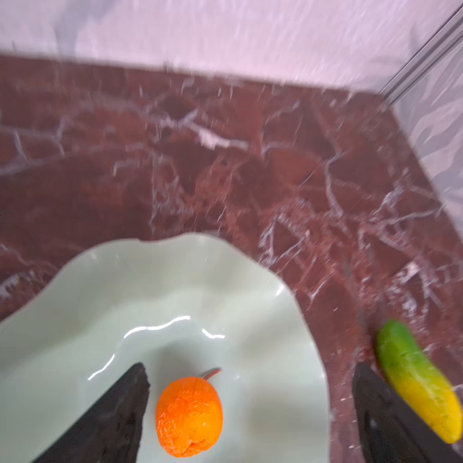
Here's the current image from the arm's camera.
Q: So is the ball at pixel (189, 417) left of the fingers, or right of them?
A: My answer: left.
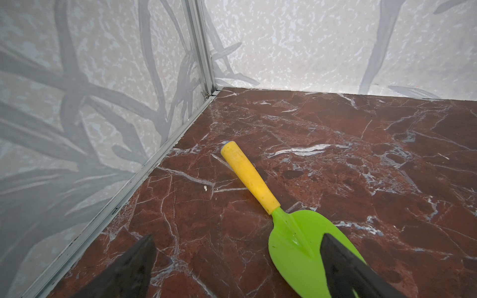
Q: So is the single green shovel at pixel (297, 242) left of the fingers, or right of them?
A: My answer: right.
